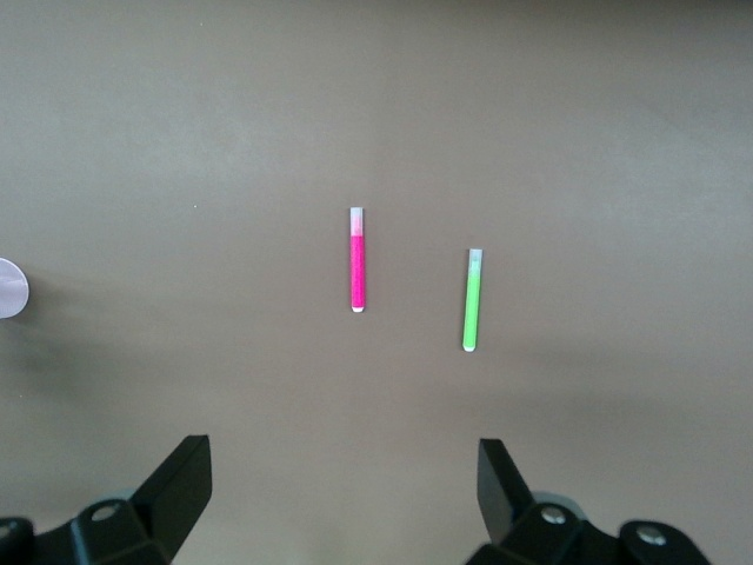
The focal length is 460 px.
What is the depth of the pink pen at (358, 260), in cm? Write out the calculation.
Actual span ≈ 13.2 cm
Endpoints: (358, 207), (358, 311)
Apparent span = 311 - 207 = 104 px
Depth = focal length × actual span / apparent span = 460 × 13.2 / 104 = 58.4 cm
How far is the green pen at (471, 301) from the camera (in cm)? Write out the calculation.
Actual span ≈ 13.2 cm
Endpoints: (468, 351), (476, 249)
Apparent span = √((476 - 468)² + (351 - 249)²) = 102 px
Depth = focal length × actual span / apparent span = 460 × 13.2 / 102 = 59.5 cm
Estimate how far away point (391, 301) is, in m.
0.593
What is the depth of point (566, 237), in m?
0.574
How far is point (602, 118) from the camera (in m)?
0.553
